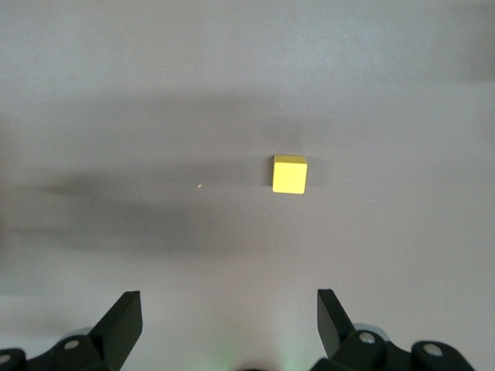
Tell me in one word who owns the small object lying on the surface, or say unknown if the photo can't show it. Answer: Unknown
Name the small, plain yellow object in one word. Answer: Block
What move do the gripper fingers need, in their own frame, to reach the block at pixel (290,174)? Answer: 78 millimeters right / 43 millimeters up / 312 millimeters forward
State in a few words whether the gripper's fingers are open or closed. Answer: Open, spread apart
